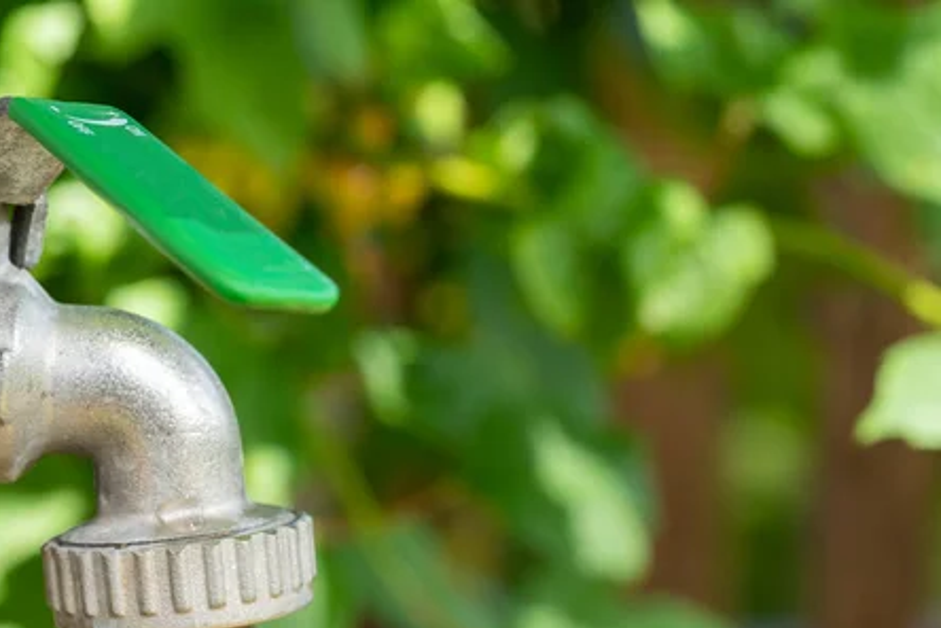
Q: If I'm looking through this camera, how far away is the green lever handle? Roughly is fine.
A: It's about 33 centimetres away.
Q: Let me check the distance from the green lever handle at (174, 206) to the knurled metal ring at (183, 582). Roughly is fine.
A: About 5 centimetres.
